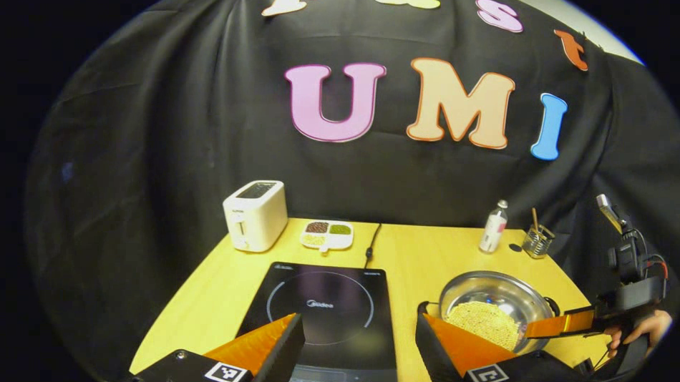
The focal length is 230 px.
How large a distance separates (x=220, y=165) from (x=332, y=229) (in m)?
0.485

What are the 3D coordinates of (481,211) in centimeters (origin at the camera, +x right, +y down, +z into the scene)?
(49.9, 6.9, 69.8)

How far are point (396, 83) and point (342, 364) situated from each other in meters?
0.756

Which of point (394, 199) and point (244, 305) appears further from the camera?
point (394, 199)

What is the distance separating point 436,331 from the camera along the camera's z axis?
0.100 m

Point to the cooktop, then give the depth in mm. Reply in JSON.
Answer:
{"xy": [324, 322], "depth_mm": 334}

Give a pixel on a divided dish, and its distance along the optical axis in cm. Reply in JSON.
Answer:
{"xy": [326, 234], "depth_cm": 69.3}

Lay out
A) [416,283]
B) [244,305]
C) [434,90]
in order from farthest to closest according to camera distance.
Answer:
[434,90] > [416,283] > [244,305]

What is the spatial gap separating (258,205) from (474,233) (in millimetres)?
706

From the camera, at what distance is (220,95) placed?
67.1 centimetres

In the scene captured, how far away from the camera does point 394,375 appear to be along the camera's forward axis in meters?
0.222

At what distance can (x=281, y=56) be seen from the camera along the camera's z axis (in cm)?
60.8

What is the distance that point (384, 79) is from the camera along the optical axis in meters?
0.589

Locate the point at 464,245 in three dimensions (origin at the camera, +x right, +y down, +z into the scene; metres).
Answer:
(0.393, 0.188, 0.624)

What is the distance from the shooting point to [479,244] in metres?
0.593

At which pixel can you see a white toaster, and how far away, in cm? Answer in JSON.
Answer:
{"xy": [254, 213], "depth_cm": 55.7}

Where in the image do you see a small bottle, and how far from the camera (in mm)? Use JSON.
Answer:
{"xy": [494, 225], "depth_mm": 535}

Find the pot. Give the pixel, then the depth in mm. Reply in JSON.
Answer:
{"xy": [494, 294], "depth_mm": 355}

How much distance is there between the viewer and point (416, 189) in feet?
2.306

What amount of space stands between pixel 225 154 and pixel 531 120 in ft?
3.498

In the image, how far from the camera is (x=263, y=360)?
7.3cm

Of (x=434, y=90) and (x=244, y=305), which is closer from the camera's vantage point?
(x=244, y=305)

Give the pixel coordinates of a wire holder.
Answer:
(537, 240)
